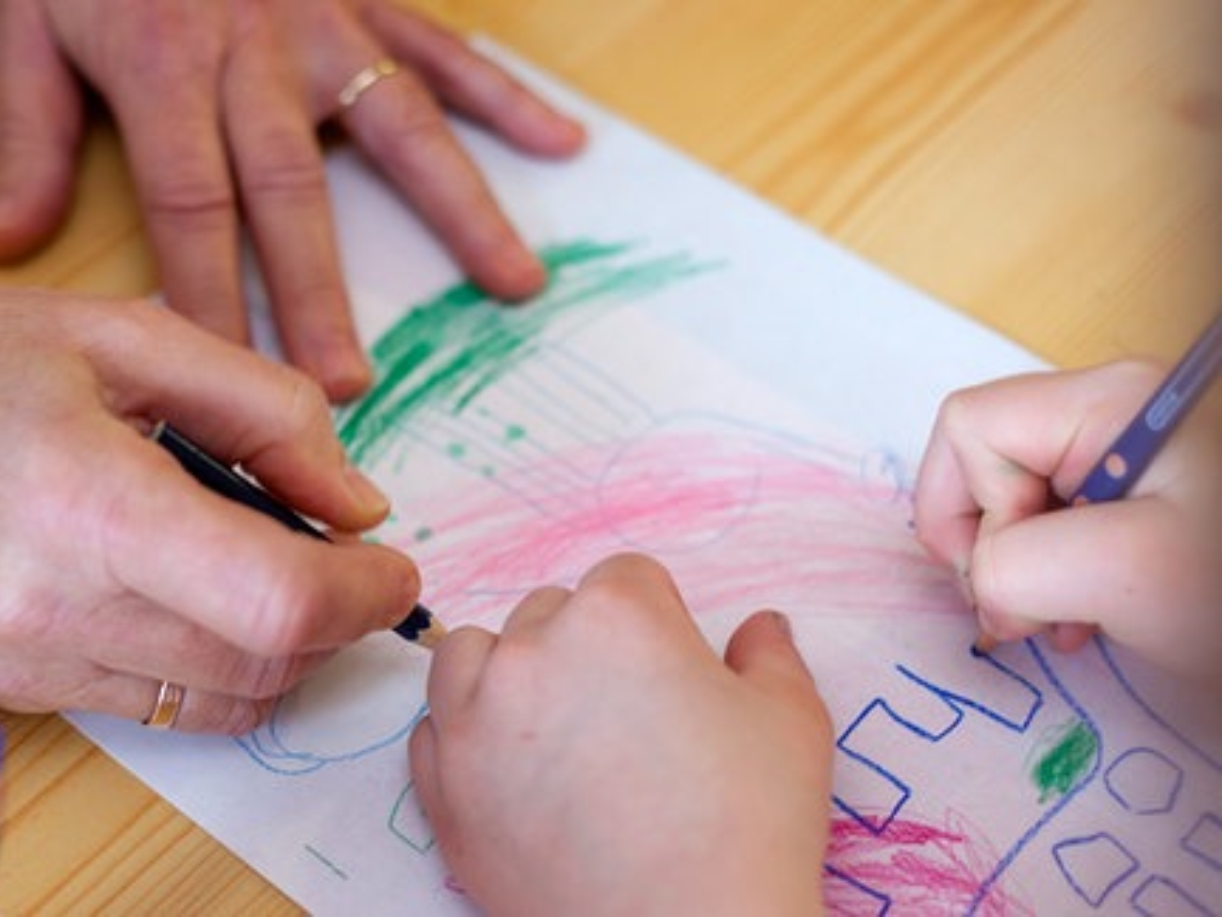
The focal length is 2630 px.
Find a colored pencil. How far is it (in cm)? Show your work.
Position in the image: (275, 510)
Opposite edges: (156, 425), (439, 641)
Span in pixels = √((439 - 156)² + (641 - 425)²) = 356 px
Actual span ≈ 8.5 cm
Depth = focal length × actual span / span in pixels = 2630 × 8.5 / 356 = 62.8 cm
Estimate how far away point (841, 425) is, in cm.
69.6
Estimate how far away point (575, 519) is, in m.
0.69
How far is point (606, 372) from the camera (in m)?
0.71
